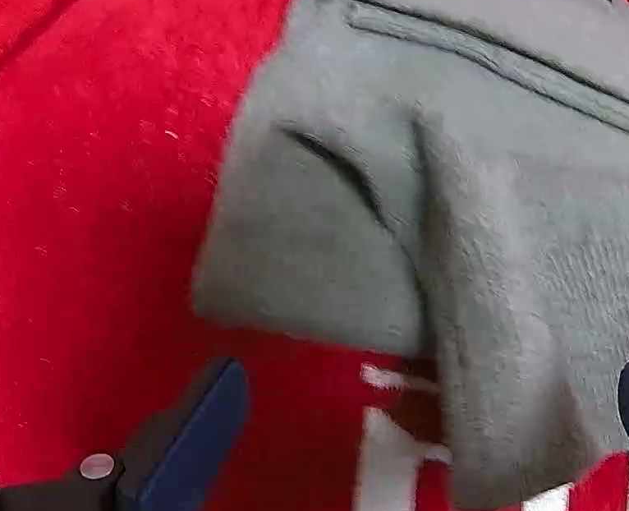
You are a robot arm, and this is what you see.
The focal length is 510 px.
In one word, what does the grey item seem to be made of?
Fabric
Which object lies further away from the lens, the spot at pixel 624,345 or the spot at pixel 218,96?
spot at pixel 218,96
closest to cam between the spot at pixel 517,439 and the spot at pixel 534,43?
spot at pixel 517,439
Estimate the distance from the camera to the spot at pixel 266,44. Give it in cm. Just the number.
21.0
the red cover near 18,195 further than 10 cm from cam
Yes
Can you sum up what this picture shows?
A rumpled grey cloth lies on a red surface with white markings, with the dark, blue-padded tips of a gripper at the edges.
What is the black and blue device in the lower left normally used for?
Gripping and picking things up
